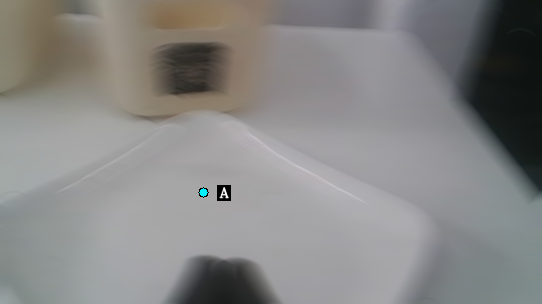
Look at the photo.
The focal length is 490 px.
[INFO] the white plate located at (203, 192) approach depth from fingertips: 27 centimetres.
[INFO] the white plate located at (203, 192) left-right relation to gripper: Left.
